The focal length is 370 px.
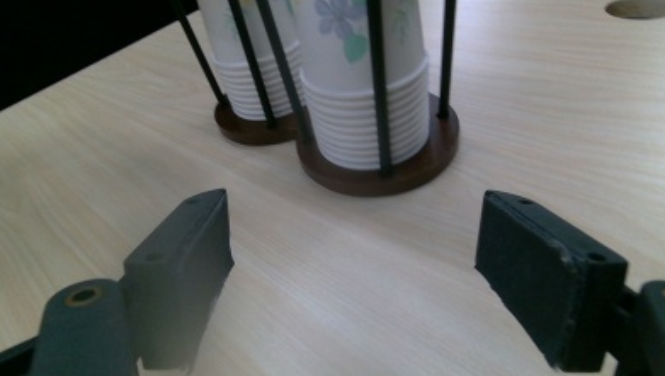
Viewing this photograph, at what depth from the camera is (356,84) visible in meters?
0.182

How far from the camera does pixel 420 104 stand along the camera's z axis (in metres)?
0.207

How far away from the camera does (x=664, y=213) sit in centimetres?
17.9

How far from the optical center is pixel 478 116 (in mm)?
257

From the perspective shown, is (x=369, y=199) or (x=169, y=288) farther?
(x=369, y=199)

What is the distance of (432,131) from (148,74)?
13.91 inches

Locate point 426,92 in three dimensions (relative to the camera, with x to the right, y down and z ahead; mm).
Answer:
(52, -53, 209)

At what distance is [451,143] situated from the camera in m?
0.226

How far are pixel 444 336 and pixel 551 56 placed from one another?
250mm

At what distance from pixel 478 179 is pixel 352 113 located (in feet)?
0.276

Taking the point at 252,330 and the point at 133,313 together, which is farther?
the point at 252,330

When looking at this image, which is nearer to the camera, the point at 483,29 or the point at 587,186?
the point at 587,186

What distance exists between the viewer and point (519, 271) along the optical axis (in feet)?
0.263

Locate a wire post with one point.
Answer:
[380, 85]

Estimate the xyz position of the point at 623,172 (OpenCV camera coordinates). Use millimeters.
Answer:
(155, -8, 201)

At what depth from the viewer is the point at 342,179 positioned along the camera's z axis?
0.219 m

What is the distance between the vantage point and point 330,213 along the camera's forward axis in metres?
0.217

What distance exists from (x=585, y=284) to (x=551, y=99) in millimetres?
233
